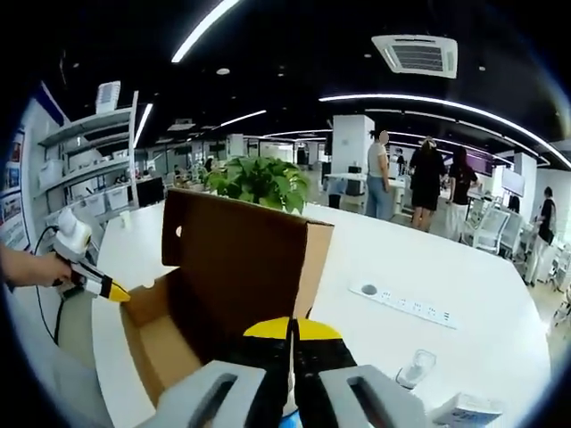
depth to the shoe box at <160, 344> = 23.4 centimetres
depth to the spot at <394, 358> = 23.2 centimetres
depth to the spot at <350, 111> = 466.7 centimetres
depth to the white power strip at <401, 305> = 35.6 centimetres
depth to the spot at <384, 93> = 279.9 centimetres
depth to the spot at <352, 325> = 32.1 centimetres
